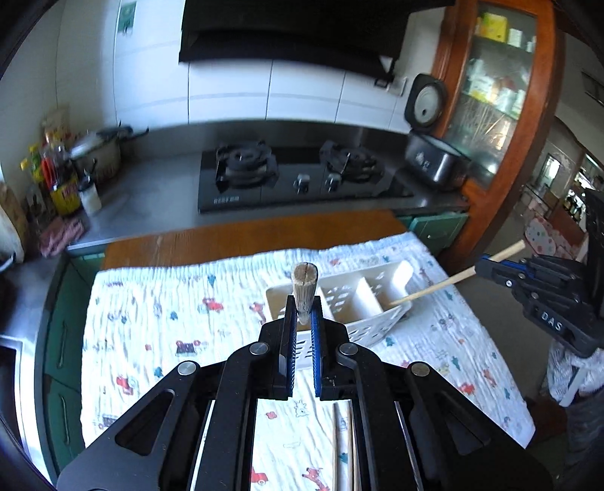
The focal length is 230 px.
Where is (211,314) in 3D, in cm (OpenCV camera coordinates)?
(-15.3, 11.4, 34.8)

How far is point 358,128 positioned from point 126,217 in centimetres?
102.6

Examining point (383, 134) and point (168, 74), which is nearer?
point (168, 74)

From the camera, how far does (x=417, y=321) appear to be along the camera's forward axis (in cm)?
38.8

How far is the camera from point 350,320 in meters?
0.33

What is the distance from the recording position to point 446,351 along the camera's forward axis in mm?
340

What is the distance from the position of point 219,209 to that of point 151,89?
0.62m

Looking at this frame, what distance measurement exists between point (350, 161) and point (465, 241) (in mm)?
703

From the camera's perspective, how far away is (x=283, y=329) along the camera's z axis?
8.9 centimetres

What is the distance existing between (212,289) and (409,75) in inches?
49.63

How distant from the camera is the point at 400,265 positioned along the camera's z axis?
11.87 inches

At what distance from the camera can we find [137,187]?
60.0cm

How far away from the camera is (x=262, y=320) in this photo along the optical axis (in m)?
0.36

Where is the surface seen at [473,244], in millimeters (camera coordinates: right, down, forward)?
(820, 1, 920)

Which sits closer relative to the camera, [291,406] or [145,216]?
[291,406]

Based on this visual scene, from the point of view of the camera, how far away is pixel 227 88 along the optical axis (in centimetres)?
72.1

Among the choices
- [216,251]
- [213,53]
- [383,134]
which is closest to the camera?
[216,251]
